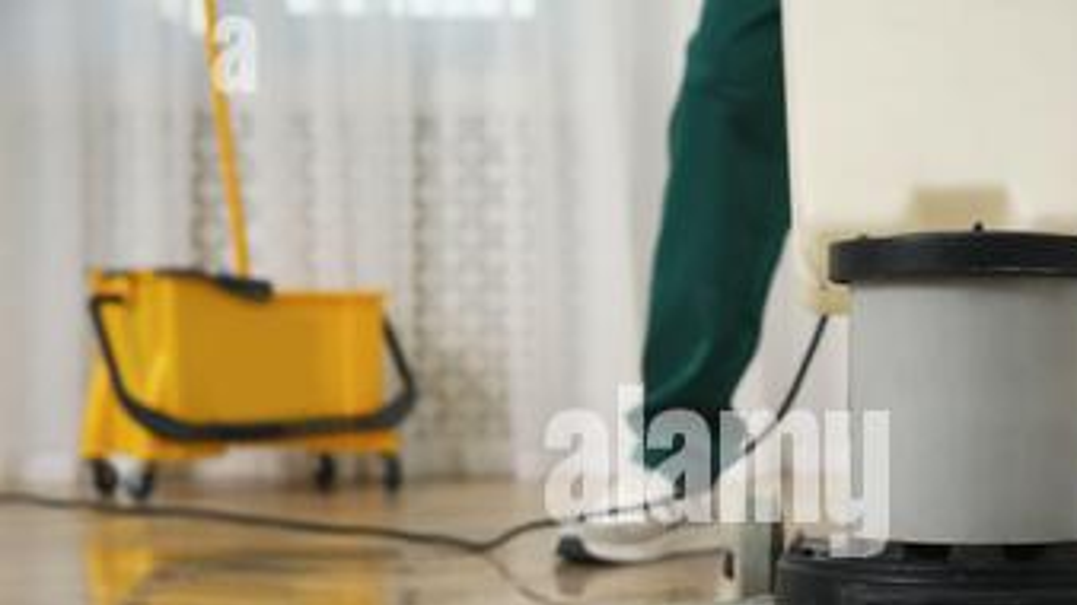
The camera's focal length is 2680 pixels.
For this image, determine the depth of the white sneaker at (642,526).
293.1 cm

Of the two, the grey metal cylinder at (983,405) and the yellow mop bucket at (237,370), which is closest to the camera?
the grey metal cylinder

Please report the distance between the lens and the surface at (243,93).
469.5 cm

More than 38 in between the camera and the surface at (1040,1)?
yes

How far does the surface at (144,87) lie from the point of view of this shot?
471.3 cm

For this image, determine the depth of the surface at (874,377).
177.1 cm

